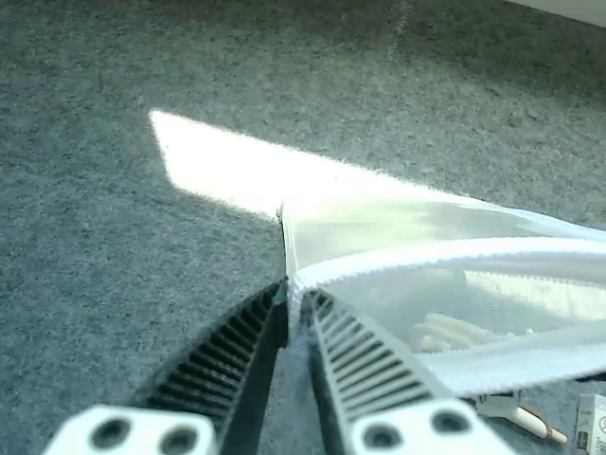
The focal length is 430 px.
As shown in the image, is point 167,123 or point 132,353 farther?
point 167,123

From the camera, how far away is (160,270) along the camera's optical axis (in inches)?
11.38

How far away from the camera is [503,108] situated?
1.187 ft

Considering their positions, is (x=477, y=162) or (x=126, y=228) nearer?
(x=126, y=228)

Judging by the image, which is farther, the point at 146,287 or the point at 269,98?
the point at 269,98

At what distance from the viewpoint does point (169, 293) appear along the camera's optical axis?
0.284 meters

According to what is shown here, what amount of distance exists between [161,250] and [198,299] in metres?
0.043

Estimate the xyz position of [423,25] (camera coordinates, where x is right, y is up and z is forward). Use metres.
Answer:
(0.111, 0.183, 0.390)

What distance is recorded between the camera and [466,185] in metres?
0.331

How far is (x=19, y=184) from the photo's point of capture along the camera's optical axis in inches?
12.03

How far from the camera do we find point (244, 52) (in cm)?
36.4

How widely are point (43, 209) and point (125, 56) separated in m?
0.143

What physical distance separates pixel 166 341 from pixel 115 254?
70 millimetres

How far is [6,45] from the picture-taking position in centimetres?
35.0

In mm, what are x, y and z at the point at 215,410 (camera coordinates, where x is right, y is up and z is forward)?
(-17, -36, 83)

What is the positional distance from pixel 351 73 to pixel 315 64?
0.031 meters

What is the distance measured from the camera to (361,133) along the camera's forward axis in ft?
1.122
